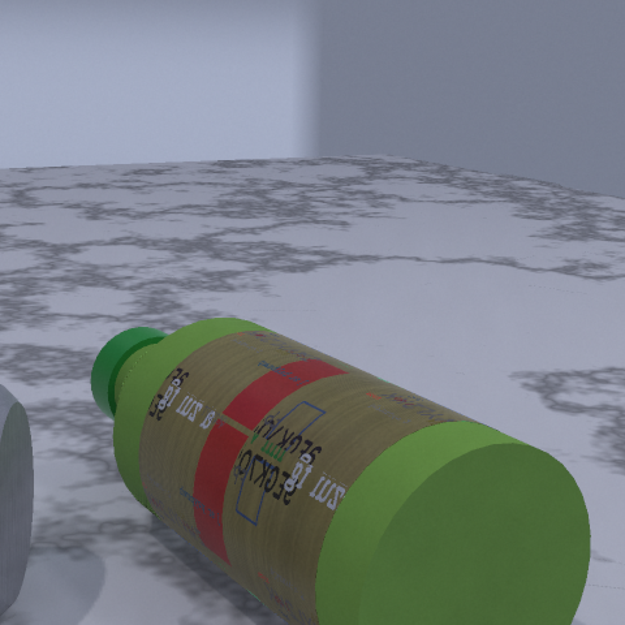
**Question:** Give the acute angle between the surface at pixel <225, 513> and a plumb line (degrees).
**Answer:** 5°

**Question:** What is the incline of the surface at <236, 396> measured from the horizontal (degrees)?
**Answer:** 39°

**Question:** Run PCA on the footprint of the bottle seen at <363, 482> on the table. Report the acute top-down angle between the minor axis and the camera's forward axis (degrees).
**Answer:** 59°

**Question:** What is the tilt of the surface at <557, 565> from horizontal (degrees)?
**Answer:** 90°

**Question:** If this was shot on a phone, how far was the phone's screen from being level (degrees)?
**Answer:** 77°

